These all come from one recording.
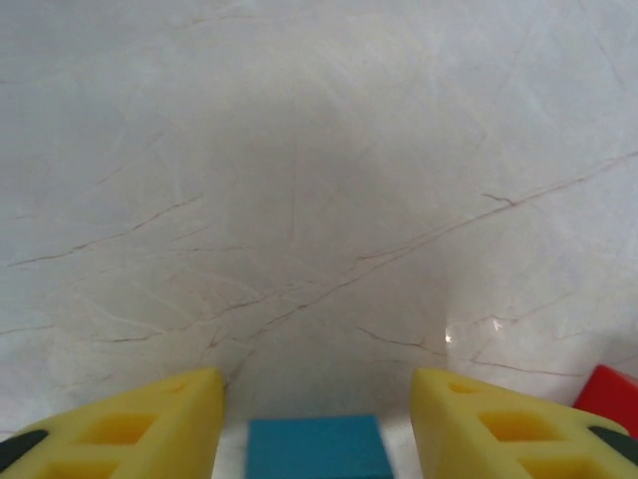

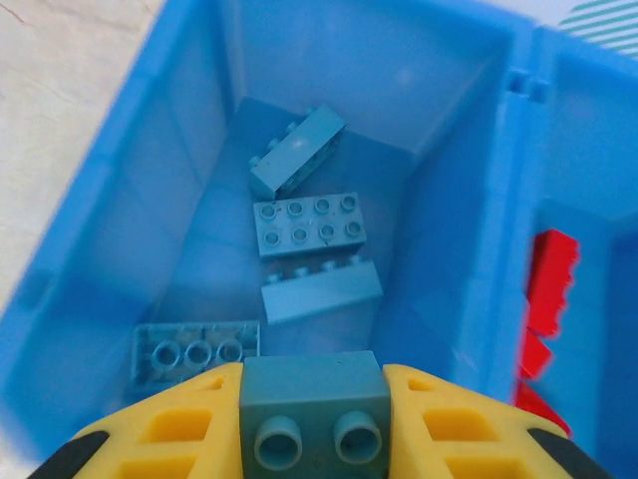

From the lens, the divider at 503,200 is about 15 cm away.
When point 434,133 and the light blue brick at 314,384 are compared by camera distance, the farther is point 434,133.
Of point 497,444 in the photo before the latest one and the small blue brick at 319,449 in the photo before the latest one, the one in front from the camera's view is point 497,444 in the photo before the latest one.
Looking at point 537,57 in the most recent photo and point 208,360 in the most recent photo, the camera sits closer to point 537,57 in the most recent photo.
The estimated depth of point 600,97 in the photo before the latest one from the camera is 9 cm.
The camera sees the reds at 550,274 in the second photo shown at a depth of 23 cm.
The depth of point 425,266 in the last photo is 19 cm.
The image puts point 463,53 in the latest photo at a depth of 18 cm.
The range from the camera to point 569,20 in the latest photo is 30 cm.
